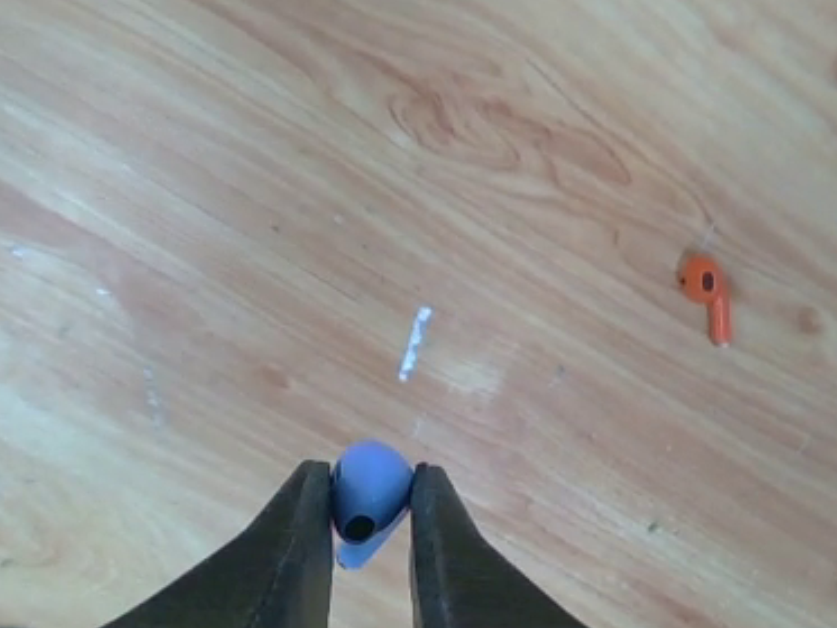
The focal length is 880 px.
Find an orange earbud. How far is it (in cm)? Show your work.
Pixel: (703, 283)
Edge pixels: (688, 256), (730, 330)
Size in pixels = √((730 − 688)² + (330 − 256)²) = 85 px
Real size ≈ 2.9 cm
Distance from the camera = focal length × real size ÷ size in pixels = 880 × 2.9 ÷ 85 = 30.0 cm
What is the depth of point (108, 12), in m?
0.272
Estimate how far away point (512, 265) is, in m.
0.291
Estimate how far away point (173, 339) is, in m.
0.291
